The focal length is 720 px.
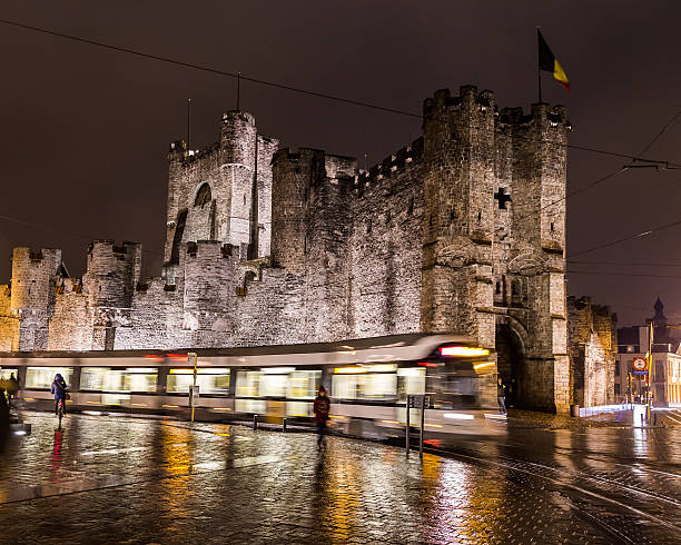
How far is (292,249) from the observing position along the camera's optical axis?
29516 mm

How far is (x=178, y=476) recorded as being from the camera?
7555 mm

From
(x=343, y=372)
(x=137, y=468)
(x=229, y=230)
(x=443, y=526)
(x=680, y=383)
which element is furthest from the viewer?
(x=680, y=383)

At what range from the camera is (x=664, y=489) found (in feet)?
25.0

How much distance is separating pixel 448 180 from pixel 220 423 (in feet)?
33.4

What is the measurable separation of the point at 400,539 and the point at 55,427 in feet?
35.1

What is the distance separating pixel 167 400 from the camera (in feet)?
57.6

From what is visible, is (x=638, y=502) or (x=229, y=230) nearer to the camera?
(x=638, y=502)

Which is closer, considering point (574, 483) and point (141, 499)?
point (141, 499)

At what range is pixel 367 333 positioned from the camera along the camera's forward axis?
26516 mm

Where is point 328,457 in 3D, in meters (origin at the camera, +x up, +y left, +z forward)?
(-2.49, 0.16, 9.74)

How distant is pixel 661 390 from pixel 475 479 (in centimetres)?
6148

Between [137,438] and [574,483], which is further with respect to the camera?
[137,438]

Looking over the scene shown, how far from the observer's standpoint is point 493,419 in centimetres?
1165

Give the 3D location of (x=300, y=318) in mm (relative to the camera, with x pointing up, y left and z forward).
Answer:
(-1837, 1572, 28797)

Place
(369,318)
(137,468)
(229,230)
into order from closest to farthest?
(137,468) < (369,318) < (229,230)

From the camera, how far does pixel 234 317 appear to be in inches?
1090

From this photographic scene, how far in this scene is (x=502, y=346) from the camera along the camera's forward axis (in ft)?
79.0

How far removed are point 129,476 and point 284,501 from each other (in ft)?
6.84

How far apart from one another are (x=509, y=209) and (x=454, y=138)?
10.3 feet

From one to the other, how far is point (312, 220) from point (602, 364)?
14411mm

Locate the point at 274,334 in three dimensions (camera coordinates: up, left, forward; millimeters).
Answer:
(-2401, 2574, 28141)

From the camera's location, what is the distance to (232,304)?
27703 mm
